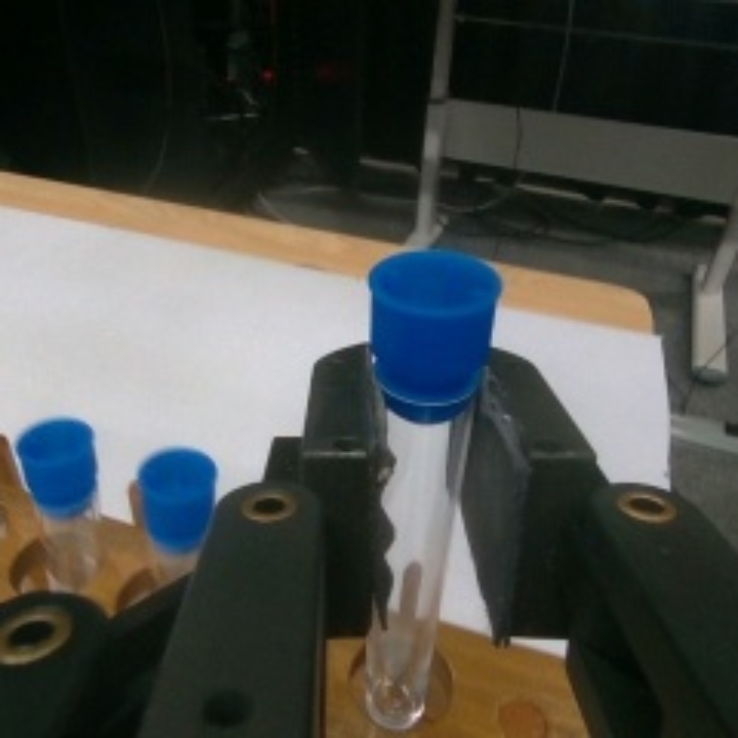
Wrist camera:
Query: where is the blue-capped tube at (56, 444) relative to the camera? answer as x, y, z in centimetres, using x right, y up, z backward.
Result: (-6.6, -1.7, -14.8)
